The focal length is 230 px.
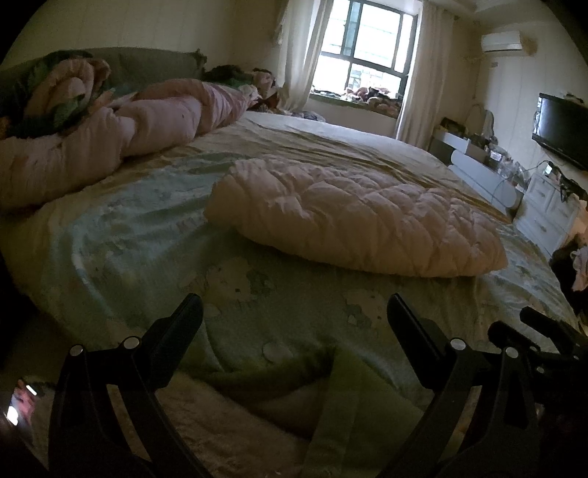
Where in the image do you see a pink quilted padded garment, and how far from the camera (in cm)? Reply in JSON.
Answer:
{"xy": [352, 217], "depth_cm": 29.5}

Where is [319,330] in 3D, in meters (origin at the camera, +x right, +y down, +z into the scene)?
(0.029, 0.108, 0.239)

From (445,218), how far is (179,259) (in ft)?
1.469

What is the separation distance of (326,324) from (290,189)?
0.191 meters

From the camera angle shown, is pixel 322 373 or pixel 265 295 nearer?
pixel 322 373

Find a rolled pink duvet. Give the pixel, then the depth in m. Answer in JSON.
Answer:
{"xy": [121, 128], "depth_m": 0.476}

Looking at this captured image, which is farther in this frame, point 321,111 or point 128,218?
point 321,111

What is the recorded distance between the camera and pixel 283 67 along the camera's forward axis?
2151 millimetres

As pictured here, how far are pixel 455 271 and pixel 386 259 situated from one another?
0.145 metres

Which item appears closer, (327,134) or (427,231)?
(427,231)

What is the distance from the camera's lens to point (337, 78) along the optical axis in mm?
2789

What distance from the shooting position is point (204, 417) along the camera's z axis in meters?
0.138

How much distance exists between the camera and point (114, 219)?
344 millimetres

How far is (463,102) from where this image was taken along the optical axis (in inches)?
80.56

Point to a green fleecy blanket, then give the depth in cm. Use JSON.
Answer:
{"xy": [330, 396], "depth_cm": 16.8}

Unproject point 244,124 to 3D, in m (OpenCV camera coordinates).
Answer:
(-0.294, -0.655, 1.219)

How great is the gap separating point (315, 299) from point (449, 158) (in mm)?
2833

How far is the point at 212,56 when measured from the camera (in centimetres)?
189.1

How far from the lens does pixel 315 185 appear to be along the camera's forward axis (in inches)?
13.49

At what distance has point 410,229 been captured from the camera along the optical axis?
0.303 m
